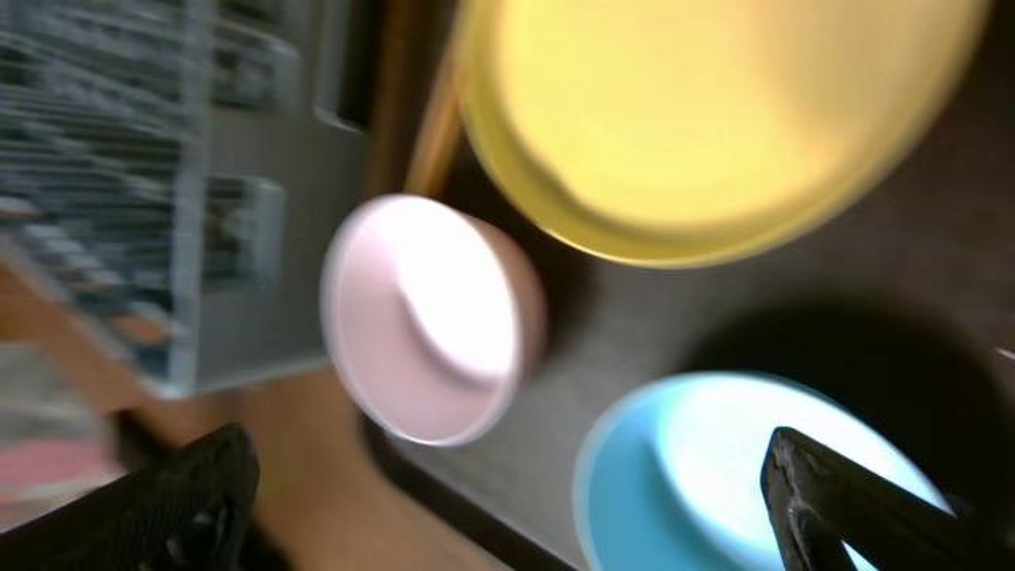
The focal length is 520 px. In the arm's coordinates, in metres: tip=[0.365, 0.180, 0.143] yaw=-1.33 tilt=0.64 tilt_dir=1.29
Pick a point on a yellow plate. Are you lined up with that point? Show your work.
Yellow plate: at (931, 48)
Going straight down, the gripper lands at: (693, 328)
Error right in the image ≈ 0.069 m
Error up in the image ≈ 0.098 m
Image right, in the arm's axes = (cos(yaw), sin(yaw)) = (cos(-1.33), sin(-1.33)) = (0.238, -0.971)
Image up, in the arm's axes = (-sin(yaw), cos(yaw)) = (0.971, 0.238)
Move = error right × image right + error up × image up = 0.069 × (0.238, -0.971) + 0.098 × (0.971, 0.238) = (0.112, -0.044) m
Target = tip + move = (0.365, 0.180) + (0.112, -0.044) = (0.477, 0.136) m
Length of the move = √(0.112² + (-0.044)²) = 0.120 m
Lined up (within 0.02 m)? 0.120 ≥ 0.02, so no
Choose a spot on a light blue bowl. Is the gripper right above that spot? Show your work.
Light blue bowl: at (646, 532)
Going straight down, the gripper lands at: (693, 328)
Error right in the image ≈ -0.010 m
Error up in the image ≈ -0.088 m
Image right, in the arm's axes = (cos(yaw), sin(yaw)) = (cos(-1.33), sin(-1.33)) = (0.238, -0.971)
Image up, in the arm's axes = (-sin(yaw), cos(yaw)) = (0.971, 0.238)
Move = error right × image right + error up × image up = -0.010 × (0.238, -0.971) + (-0.088) × (0.971, 0.238) = (-0.088, -0.011) m
Target = tip + move = (0.365, 0.180) + (-0.088, -0.011) = (0.277, 0.169) m
Length of the move = √((-0.088)² + (-0.011)²) = 0.089 m
Lined up (within 0.02 m)? 0.089 ≥ 0.02, so no
